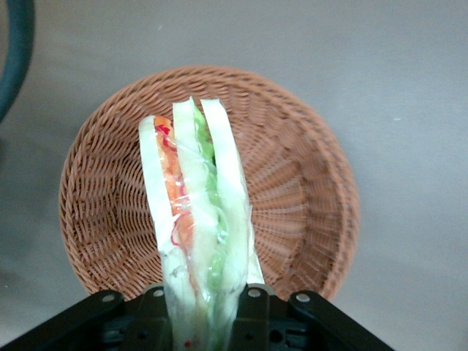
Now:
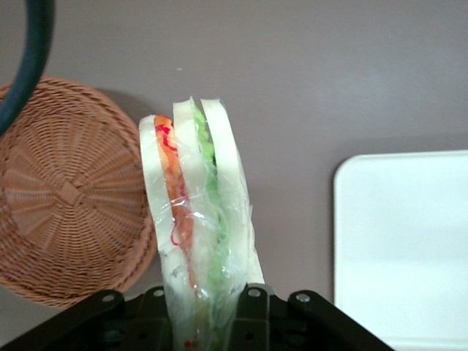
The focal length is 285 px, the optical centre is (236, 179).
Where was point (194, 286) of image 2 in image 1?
moved
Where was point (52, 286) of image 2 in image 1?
hidden
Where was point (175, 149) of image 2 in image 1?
moved
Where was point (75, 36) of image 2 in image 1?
[286, 29]
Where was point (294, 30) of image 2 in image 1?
out of view
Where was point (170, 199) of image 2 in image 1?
moved
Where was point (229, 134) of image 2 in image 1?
moved
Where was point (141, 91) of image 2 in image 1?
[340, 124]
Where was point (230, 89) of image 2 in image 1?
[444, 163]
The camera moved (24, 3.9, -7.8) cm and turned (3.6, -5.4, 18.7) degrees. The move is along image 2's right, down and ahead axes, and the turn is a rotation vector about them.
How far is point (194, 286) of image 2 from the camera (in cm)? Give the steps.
In image 1: it moved, so can't triangulate
Depth by eye ≈ 11.7 cm
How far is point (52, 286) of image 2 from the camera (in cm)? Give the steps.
In image 1: hidden, so can't triangulate
Depth by eye ≈ 38.4 cm
